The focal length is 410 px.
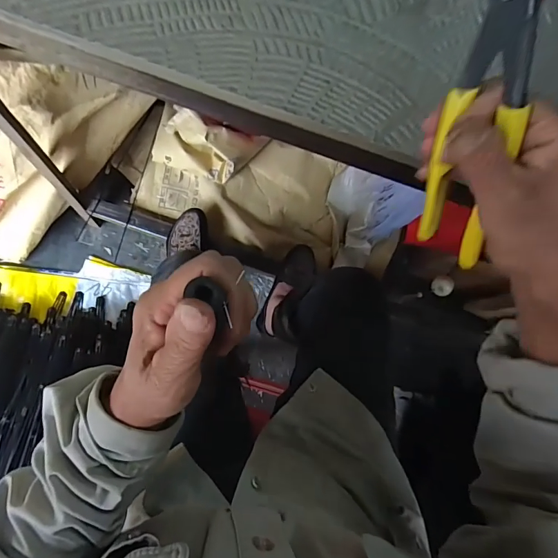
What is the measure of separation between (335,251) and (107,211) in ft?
1.906

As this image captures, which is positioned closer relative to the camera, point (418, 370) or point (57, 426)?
point (57, 426)

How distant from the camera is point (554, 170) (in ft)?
0.727

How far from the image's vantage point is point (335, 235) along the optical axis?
1.134m

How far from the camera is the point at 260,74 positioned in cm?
35.4

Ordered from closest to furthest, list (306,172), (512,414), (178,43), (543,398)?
(543,398)
(512,414)
(178,43)
(306,172)

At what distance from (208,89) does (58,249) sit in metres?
0.893

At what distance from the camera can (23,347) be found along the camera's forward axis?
954mm

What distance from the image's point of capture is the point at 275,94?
13.91 inches

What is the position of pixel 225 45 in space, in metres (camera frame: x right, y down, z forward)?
(-0.046, -0.192, 0.353)

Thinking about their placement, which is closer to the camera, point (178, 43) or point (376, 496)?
point (178, 43)

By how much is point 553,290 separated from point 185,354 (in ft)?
0.664

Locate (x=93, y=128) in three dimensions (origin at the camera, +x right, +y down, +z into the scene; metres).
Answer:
(-0.370, -0.296, 0.805)

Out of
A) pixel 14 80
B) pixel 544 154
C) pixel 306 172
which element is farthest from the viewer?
pixel 306 172

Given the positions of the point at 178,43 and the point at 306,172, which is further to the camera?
the point at 306,172

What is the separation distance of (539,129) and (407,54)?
195mm

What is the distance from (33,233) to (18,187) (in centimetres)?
16.4

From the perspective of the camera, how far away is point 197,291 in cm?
18.6

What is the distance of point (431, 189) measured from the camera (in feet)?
0.923

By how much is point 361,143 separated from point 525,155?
0.147m

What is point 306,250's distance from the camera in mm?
995

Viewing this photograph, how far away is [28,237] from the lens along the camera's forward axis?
96.0 cm

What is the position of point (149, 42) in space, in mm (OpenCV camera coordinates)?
(-107, -191, 340)
